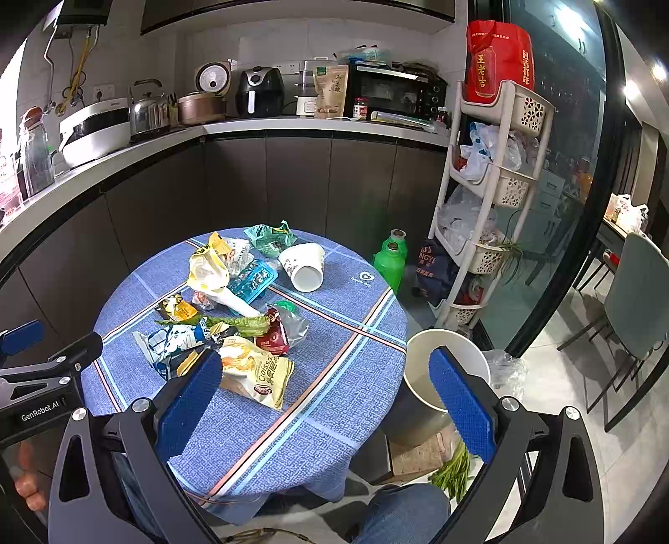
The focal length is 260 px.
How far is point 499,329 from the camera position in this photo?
109.6 cm

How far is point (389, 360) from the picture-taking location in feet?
1.127

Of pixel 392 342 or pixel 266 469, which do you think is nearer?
pixel 266 469

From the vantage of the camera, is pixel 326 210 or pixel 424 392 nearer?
pixel 424 392

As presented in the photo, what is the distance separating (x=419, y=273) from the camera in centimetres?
110.0

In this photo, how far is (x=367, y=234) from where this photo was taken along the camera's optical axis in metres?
1.373

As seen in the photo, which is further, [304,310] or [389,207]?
[389,207]

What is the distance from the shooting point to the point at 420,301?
129.9 cm

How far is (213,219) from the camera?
4.189 ft

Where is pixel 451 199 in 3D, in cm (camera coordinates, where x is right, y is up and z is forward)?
(55.7, 36.8, 101.7)

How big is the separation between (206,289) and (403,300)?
1099mm

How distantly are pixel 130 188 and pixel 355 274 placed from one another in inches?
28.98

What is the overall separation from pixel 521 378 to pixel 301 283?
874 mm

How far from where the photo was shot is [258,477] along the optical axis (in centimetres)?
20.9

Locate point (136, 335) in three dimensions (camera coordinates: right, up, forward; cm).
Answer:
(-26.3, -7.5, 27.5)

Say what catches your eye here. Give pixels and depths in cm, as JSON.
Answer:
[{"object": "white bin", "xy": [422, 356], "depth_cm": 55.9}]

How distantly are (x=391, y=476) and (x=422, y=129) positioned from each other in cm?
141.7

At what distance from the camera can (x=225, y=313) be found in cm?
39.7
